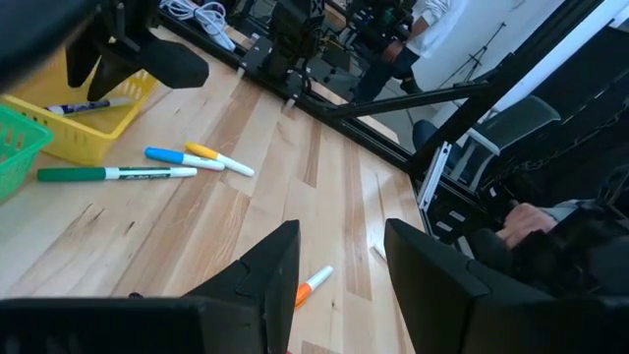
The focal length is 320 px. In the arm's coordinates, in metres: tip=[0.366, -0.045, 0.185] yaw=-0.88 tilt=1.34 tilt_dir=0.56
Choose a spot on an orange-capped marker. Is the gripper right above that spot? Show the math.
Orange-capped marker: pixel (309, 286)
Going straight down, the gripper lands: below the image
Error right in the image ≈ 0.084 m
Error up in the image ≈ 0.129 m
Image right, in the arm's axes = (cos(yaw), sin(yaw)) = (cos(-0.88), sin(-0.88)) = (0.637, -0.771)
Image up, in the arm's axes = (-sin(yaw), cos(yaw)) = (0.771, 0.637)
Move = error right × image right + error up × image up = 0.084 × (0.637, -0.771) + 0.129 × (0.771, 0.637) = (0.153, 0.017) m
New position = tip + move = (0.366, -0.045) + (0.153, 0.017) = (0.519, -0.028) m
Distance to move = √(0.153² + 0.017²) = 0.154 m
Lined up (within 0.02 m)? 0.154 ≥ 0.02, so no
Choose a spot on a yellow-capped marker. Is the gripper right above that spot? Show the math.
Yellow-capped marker: pixel (198, 148)
Going straight down, the gripper lands: below the image
Error right in the image ≈ -0.080 m
Error up in the image ≈ 0.250 m
Image right, in the arm's axes = (cos(yaw), sin(yaw)) = (cos(-0.88), sin(-0.88)) = (0.637, -0.771)
Image up, in the arm's axes = (-sin(yaw), cos(yaw)) = (0.771, 0.637)
Move = error right × image right + error up × image up = -0.080 × (0.637, -0.771) + 0.250 × (0.771, 0.637) = (0.142, 0.221) m
New position = tip + move = (0.366, -0.045) + (0.142, 0.221) = (0.508, 0.176) m
Distance to move = √(0.142² + 0.221²) = 0.263 m
Lined up (within 0.02 m)? 0.263 ≥ 0.02, so no
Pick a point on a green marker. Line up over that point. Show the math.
Green marker: pixel (88, 173)
Going straight down, the gripper lands: below the image
Error right in the image ≈ -0.147 m
Error up in the image ≈ 0.153 m
Image right, in the arm's axes = (cos(yaw), sin(yaw)) = (cos(-0.88), sin(-0.88)) = (0.637, -0.771)
Image up, in the arm's axes = (-sin(yaw), cos(yaw)) = (0.771, 0.637)
Move = error right × image right + error up × image up = -0.147 × (0.637, -0.771) + 0.153 × (0.771, 0.637) = (0.024, 0.211) m
New position = tip + move = (0.366, -0.045) + (0.024, 0.211) = (0.390, 0.166) m
Distance to move = √(0.024² + 0.211²) = 0.212 m
Lined up before moving (within 0.02 m)? 0.212 ≥ 0.02, so no
